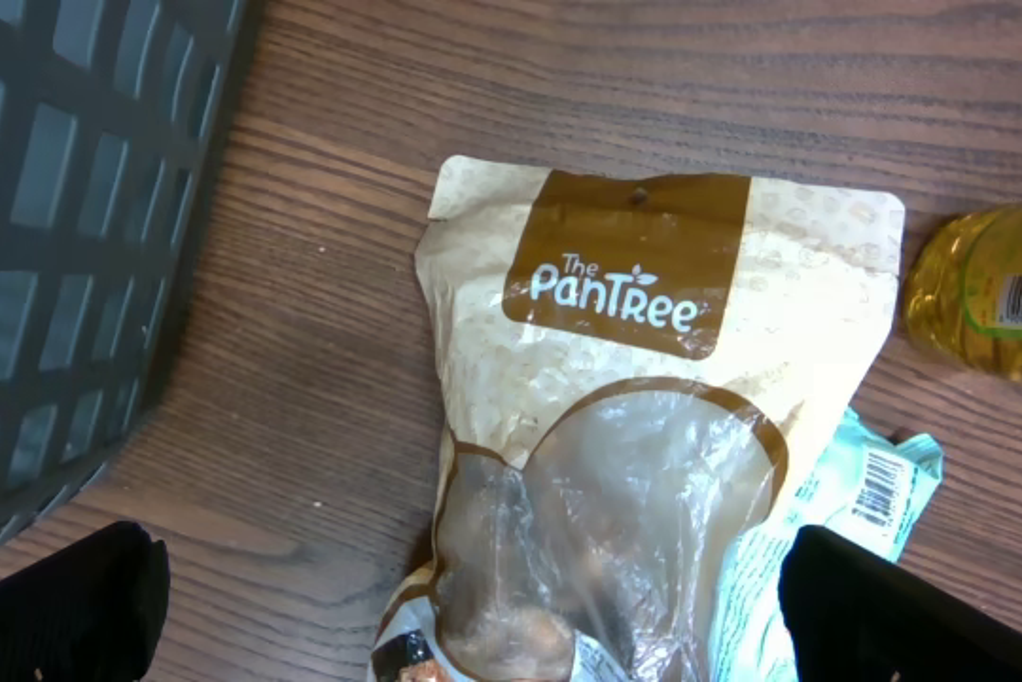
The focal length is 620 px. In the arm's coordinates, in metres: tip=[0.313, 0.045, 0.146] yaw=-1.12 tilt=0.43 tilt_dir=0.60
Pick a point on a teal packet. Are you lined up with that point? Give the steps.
Teal packet: pixel (877, 484)
Going straight down, the gripper lands at: (471, 434)
Offset right in the picture ≈ 0.143 m
Offset up in the picture ≈ -0.017 m
Picture right, in the arm's axes = (cos(yaw), sin(yaw)) = (cos(-1.12), sin(-1.12)) = (0.436, -0.900)
Picture up, in the arm's axes = (-sin(yaw), cos(yaw)) = (0.900, 0.436)
Move = offset right * picture right + offset up * picture up = 0.143 * (0.436, -0.900) + (-0.017) * (0.900, 0.436) = (0.047, -0.136) m
New position = tip + move = (0.313, 0.045) + (0.047, -0.136) = (0.360, -0.091) m
Length of the move = sqrt(0.047^2 + (-0.136)^2) = 0.144 m
Lined up (within 0.02 m)? 0.144 >= 0.02, so no
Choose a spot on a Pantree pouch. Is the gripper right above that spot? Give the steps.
Pantree pouch: pixel (657, 398)
Going straight down, the gripper lands at: (471, 434)
Offset right in the picture ≈ 0.059 m
Offset up in the picture ≈ 0.014 m
Picture right, in the arm's axes = (cos(yaw), sin(yaw)) = (cos(-1.12), sin(-1.12)) = (0.436, -0.900)
Picture up, in the arm's axes = (-sin(yaw), cos(yaw)) = (0.900, 0.436)
Move = offset right * picture right + offset up * picture up = 0.059 * (0.436, -0.900) + 0.014 * (0.900, 0.436) = (0.038, -0.047) m
New position = tip + move = (0.313, 0.045) + (0.038, -0.047) = (0.351, -0.002) m
Length of the move = sqrt(0.038^2 + (-0.047)^2) = 0.060 m
Lined up (within 0.02 m)? 0.060 >= 0.02, so no
